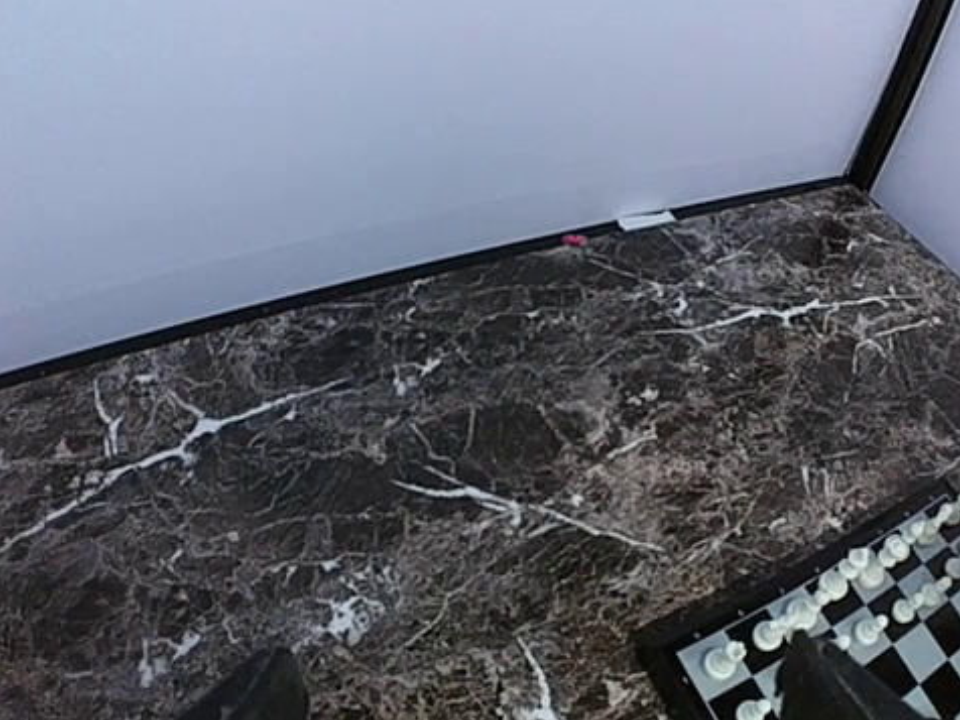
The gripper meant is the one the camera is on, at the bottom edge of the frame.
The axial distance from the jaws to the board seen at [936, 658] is 0.166 meters.
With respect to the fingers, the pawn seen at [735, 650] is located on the right.
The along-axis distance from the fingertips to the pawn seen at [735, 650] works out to 0.161 meters.
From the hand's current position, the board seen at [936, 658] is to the right.
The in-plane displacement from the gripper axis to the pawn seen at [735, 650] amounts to 0.104 meters right and 0.199 meters down.
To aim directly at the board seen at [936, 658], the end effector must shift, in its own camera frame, down.
